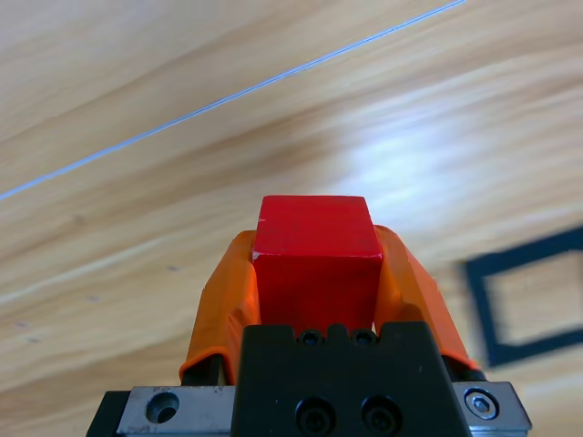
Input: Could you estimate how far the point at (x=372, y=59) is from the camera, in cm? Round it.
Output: 20
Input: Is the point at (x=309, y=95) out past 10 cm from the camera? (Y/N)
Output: Y
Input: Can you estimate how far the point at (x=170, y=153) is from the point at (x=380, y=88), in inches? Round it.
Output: 5
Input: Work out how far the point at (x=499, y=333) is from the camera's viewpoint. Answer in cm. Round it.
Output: 26
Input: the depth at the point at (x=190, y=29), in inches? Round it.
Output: 8
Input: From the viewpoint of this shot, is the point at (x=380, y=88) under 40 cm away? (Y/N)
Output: Y
